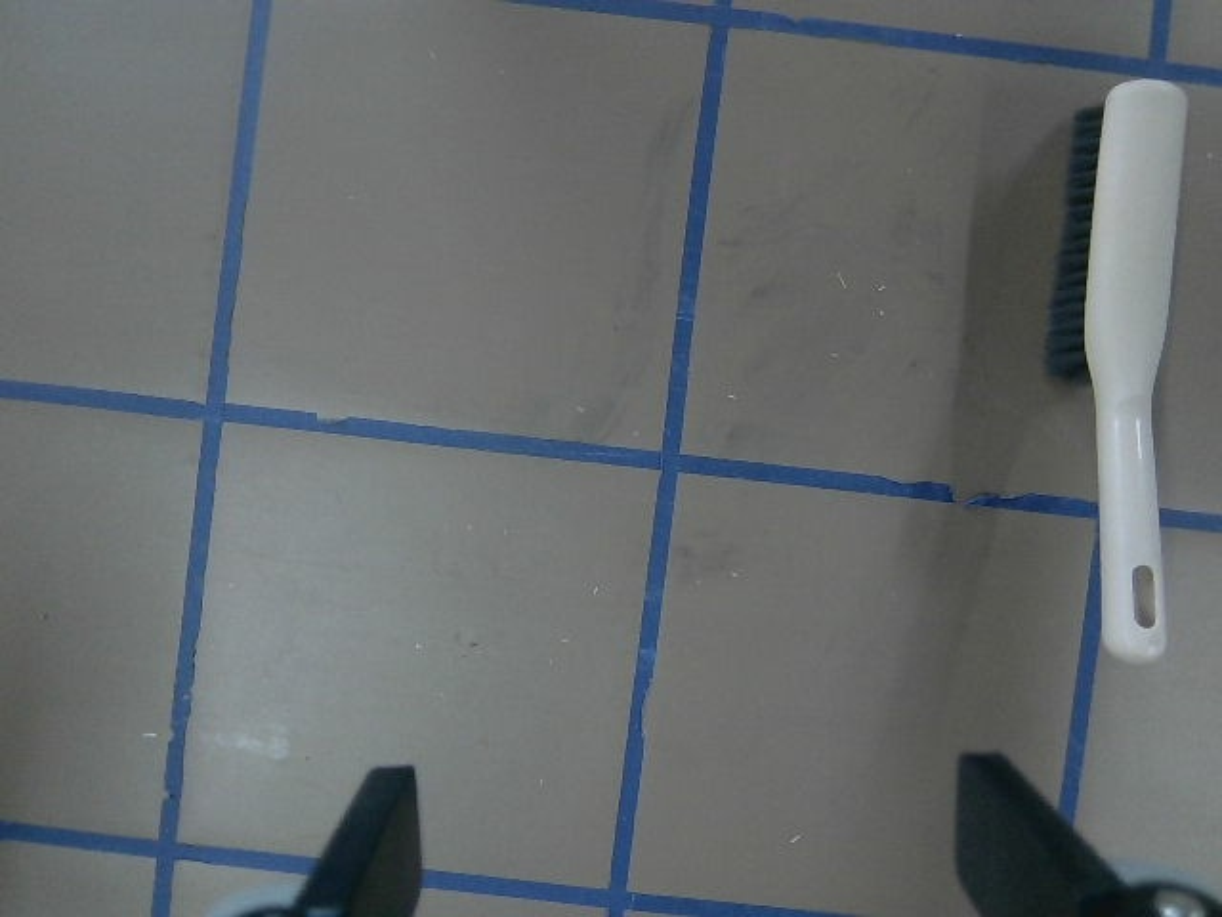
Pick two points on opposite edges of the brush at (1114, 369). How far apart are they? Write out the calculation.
Real span ≈ 5.5 cm
Opposite edges: (1050, 367), (1156, 371)
Apparent span = sqrt((1156 - 1050)^2 + (371 - 367)^2) = 106 px
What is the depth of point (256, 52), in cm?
46.6
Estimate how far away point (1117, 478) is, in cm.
41.1
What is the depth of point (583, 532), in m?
0.47
